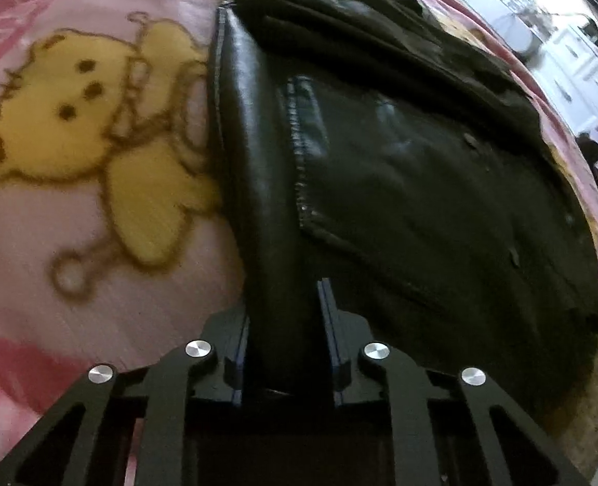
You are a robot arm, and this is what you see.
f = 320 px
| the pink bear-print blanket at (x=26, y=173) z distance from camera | 10.2 cm |
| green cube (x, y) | can't see any green cube |
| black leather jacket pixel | (x=390, y=163) |
